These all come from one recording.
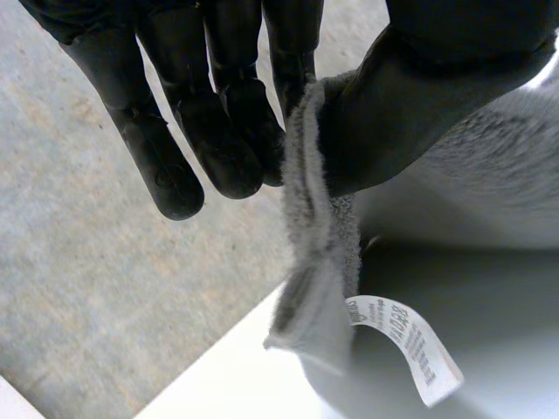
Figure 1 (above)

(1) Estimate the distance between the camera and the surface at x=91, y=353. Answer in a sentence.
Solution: In camera coordinates, the surface at x=91, y=353 has a depth of 51.0 centimetres.
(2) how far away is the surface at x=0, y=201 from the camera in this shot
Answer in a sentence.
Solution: In this image, the depth of the surface at x=0, y=201 is roughly 48.6 centimetres.
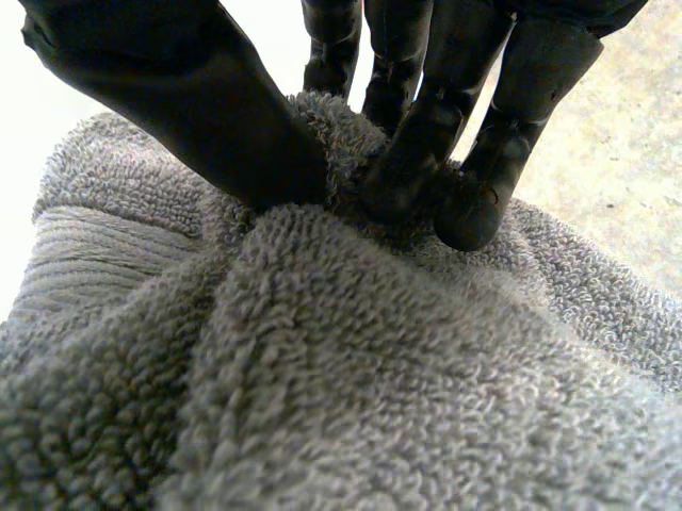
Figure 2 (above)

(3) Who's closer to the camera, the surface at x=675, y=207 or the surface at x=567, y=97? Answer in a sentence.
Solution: Of the surface at x=675, y=207 and the surface at x=567, y=97, nearest the camera position is the surface at x=675, y=207.
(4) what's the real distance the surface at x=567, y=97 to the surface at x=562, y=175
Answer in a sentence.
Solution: The distance from the surface at x=567, y=97 to the surface at x=562, y=175 is 12.3 centimetres.
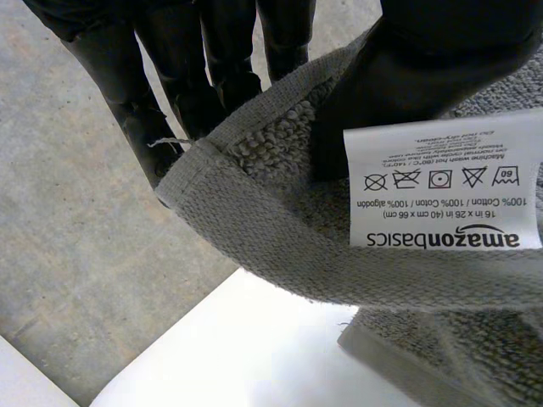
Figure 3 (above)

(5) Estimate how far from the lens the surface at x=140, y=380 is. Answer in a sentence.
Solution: The camera is separated from the surface at x=140, y=380 by 41.7 centimetres.
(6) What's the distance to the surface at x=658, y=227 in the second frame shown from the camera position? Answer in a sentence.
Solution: The scene depth at the surface at x=658, y=227 in the second frame shown is 52.0 centimetres.
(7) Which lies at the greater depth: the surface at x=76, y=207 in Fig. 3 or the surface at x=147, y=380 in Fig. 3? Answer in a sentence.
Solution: Of the surface at x=76, y=207 in Fig. 3 and the surface at x=147, y=380 in Fig. 3, the more remote from the camera is the surface at x=76, y=207 in Fig. 3.
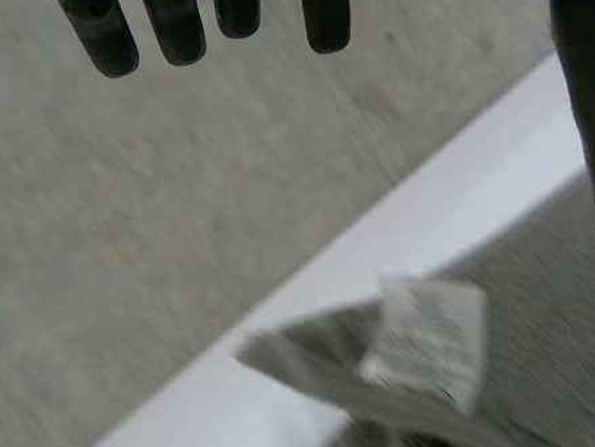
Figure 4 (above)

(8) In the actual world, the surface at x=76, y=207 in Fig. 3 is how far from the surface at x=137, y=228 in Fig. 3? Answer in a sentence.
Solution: Measured point to point, the surface at x=76, y=207 in Fig. 3 and the surface at x=137, y=228 in Fig. 3 are 8.6 centimetres apart.
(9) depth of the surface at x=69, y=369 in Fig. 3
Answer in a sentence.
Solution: The estimated depth of the surface at x=69, y=369 in Fig. 3 from the camera is 47.4 centimetres.
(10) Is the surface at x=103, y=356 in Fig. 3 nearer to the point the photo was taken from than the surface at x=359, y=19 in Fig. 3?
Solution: yes
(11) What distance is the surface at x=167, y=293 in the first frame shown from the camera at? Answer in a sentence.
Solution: In camera coordinates, the surface at x=167, y=293 in the first frame shown has a depth of 53.7 centimetres.
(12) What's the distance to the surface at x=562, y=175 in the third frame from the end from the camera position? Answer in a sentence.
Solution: The camera is separated from the surface at x=562, y=175 in the third frame from the end by 62.3 centimetres.
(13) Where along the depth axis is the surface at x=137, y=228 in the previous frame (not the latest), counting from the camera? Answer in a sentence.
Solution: The surface at x=137, y=228 in the previous frame (not the latest) has a depth from the camera of 49.4 centimetres.
